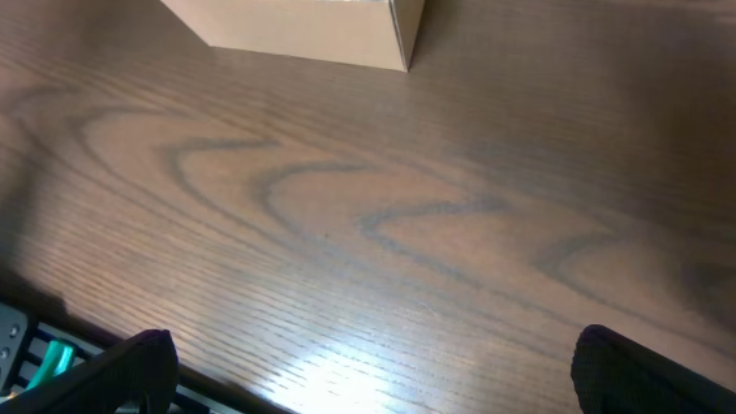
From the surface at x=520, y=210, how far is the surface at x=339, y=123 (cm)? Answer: 16.2 cm
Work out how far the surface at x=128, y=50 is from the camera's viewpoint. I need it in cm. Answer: 40.7 cm
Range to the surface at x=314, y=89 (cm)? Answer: 36.5 cm
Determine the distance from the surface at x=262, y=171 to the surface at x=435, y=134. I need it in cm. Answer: 14.9 cm
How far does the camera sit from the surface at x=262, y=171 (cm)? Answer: 36.2 cm
